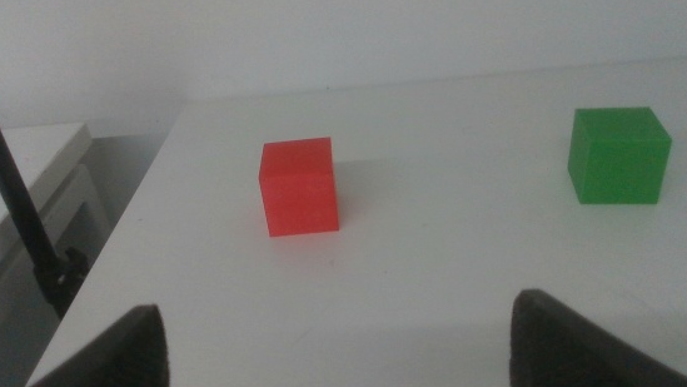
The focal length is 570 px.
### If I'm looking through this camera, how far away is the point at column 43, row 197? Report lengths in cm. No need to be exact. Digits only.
51

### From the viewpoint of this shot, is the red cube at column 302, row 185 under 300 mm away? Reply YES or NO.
NO.

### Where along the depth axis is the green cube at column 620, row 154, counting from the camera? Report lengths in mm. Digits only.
391

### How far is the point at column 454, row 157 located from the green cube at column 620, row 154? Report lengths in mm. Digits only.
134

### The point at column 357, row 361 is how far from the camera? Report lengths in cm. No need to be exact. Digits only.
31

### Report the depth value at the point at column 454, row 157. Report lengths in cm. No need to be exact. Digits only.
49

